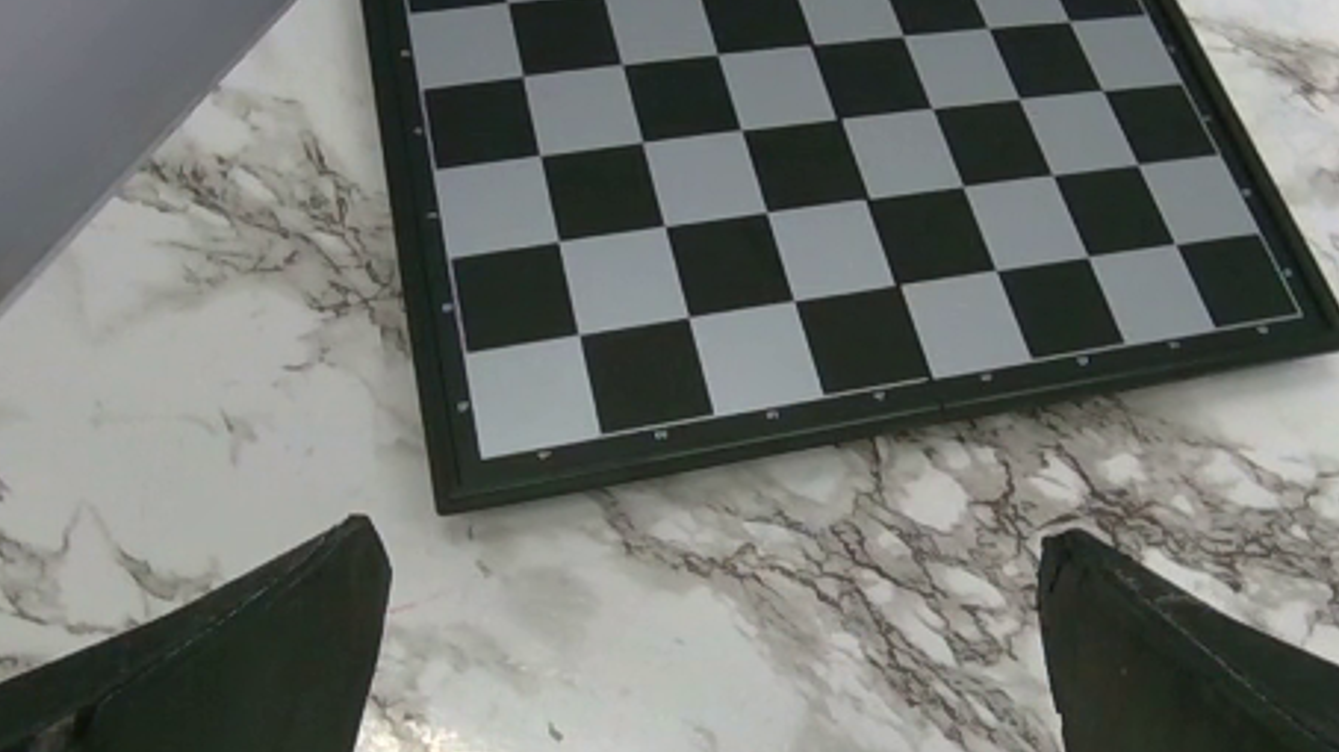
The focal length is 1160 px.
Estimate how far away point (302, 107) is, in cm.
41.3
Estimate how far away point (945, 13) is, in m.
0.448
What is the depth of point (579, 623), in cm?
34.5
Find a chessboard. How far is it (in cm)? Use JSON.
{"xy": [803, 113], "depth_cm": 41.5}
